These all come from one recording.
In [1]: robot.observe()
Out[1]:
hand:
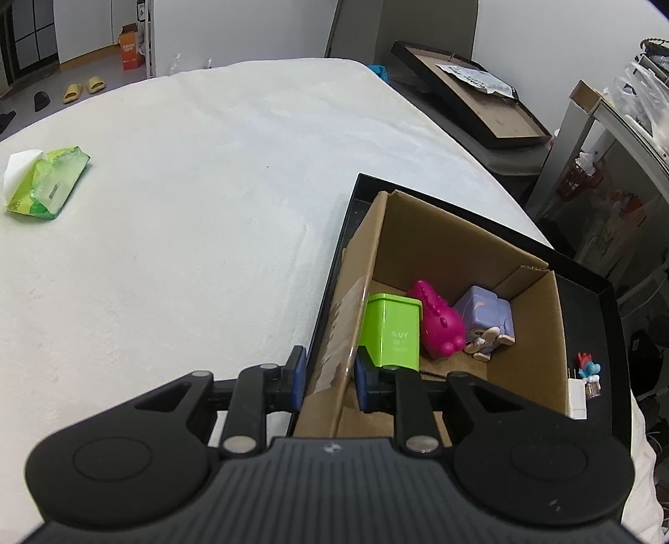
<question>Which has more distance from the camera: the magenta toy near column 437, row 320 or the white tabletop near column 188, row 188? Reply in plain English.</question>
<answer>Between the white tabletop near column 188, row 188 and the magenta toy near column 437, row 320, the one lying at greater depth is the white tabletop.</answer>
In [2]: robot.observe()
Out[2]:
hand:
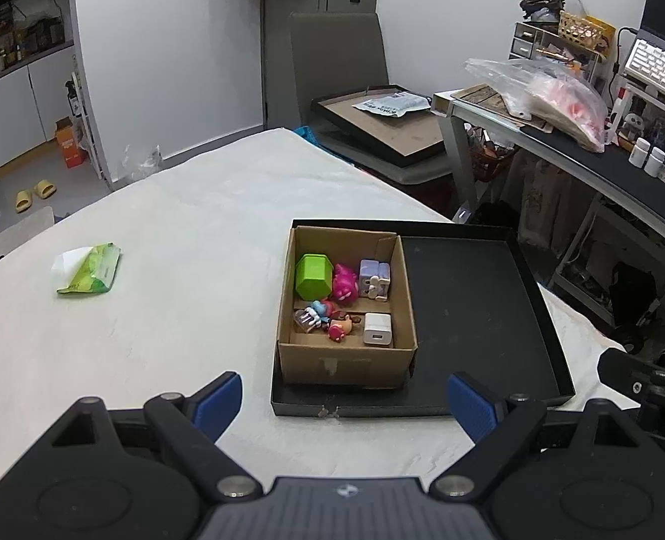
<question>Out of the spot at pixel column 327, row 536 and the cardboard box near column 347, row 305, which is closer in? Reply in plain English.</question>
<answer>Of the spot at pixel column 327, row 536 and the cardboard box near column 347, row 305, the lower depth value goes to the spot at pixel column 327, row 536.</answer>
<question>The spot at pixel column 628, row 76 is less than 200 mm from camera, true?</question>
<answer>No.</answer>
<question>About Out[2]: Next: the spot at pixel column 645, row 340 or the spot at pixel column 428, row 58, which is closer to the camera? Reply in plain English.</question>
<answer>Weighing the spot at pixel column 645, row 340 against the spot at pixel column 428, row 58 for camera distance, the nearer is the spot at pixel column 645, row 340.</answer>
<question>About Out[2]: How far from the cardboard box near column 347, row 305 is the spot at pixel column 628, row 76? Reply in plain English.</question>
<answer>From the spot at pixel column 628, row 76 to the cardboard box near column 347, row 305 it is 696 mm.</answer>
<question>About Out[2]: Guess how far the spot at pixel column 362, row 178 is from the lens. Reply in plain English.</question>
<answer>The depth at the spot at pixel column 362, row 178 is 792 mm.</answer>
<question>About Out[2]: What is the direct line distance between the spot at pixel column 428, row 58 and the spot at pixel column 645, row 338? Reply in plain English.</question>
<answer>The distance of the spot at pixel column 428, row 58 from the spot at pixel column 645, row 338 is about 1060 mm.</answer>
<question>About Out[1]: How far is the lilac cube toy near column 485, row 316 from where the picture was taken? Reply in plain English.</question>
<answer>The lilac cube toy near column 485, row 316 lies at roughly 216 mm from the camera.</answer>
